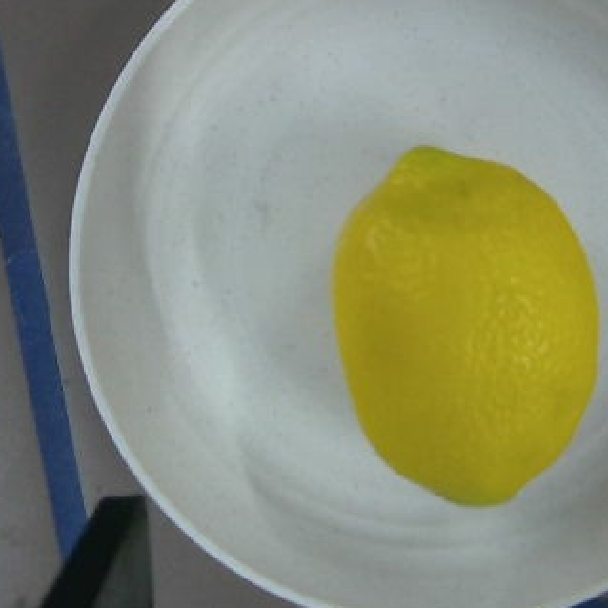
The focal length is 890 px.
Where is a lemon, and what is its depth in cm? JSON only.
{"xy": [464, 279], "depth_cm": 19.8}
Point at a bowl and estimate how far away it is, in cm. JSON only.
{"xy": [506, 25], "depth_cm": 24.9}
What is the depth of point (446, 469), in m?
0.21
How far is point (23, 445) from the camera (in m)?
0.26
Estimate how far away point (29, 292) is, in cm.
25.7
